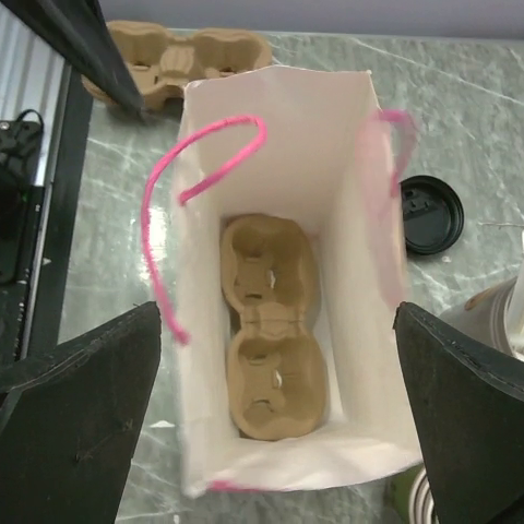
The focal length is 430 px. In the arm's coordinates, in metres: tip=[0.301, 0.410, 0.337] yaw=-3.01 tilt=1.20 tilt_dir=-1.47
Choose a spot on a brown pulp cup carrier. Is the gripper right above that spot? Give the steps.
Brown pulp cup carrier: pixel (276, 368)
Where the gripper would land: (263, 373)
Gap right in the picture ≈ 0.013 m
Gap up in the picture ≈ 0.005 m
Picture right, in the arm's axes = (cos(yaw), sin(yaw)) = (cos(-3.01), sin(-3.01)) = (-0.991, -0.131)
Picture up, in the arm's axes = (-sin(yaw), cos(yaw)) = (0.131, -0.991)
Move = gap right * picture right + gap up * picture up = 0.013 * (-0.991, -0.131) + 0.005 * (0.131, -0.991) = (-0.012, -0.007) m
New position = tip + move = (0.301, 0.410) + (-0.012, -0.007) = (0.289, 0.403) m
Length of the move = sqrt((-0.012)^2 + (-0.007)^2) = 0.014 m
Lined up (within 0.02 m)? 0.014 < 0.02, so yes
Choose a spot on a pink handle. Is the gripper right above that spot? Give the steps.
Pink handle: pixel (237, 120)
Where the gripper would land: (263, 373)
Gap right in the picture ≈ -0.024 m
Gap up in the picture ≈ 0.127 m
Picture right, in the arm's axes = (cos(yaw), sin(yaw)) = (cos(-3.01), sin(-3.01)) = (-0.991, -0.131)
Picture up, in the arm's axes = (-sin(yaw), cos(yaw)) = (0.131, -0.991)
Move = gap right * picture right + gap up * picture up = -0.024 * (-0.991, -0.131) + 0.127 * (0.131, -0.991) = (0.040, -0.123) m
New position = tip + move = (0.301, 0.410) + (0.040, -0.123) = (0.341, 0.287) m
Length of the move = sqrt(0.040^2 + (-0.123)^2) = 0.129 m
Lined up (within 0.02 m)? 0.129 >= 0.02, so no
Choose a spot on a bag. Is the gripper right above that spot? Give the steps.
Bag: pixel (322, 174)
Where the gripper would land: (263, 373)
Gap right in the picture ≈ 0.041 m
Gap up in the picture ≈ 0.149 m
Picture right, in the arm's axes = (cos(yaw), sin(yaw)) = (cos(-3.01), sin(-3.01)) = (-0.991, -0.131)
Picture up, in the arm's axes = (-sin(yaw), cos(yaw)) = (0.131, -0.991)
Move = gap right * picture right + gap up * picture up = 0.041 * (-0.991, -0.131) + 0.149 * (0.131, -0.991) = (-0.021, -0.153) m
New position = tip + move = (0.301, 0.410) + (-0.021, -0.153) = (0.280, 0.257) m
Length of the move = sqrt((-0.021)^2 + (-0.153)^2) = 0.154 m
Lined up (within 0.02 m)? 0.154 >= 0.02, so no
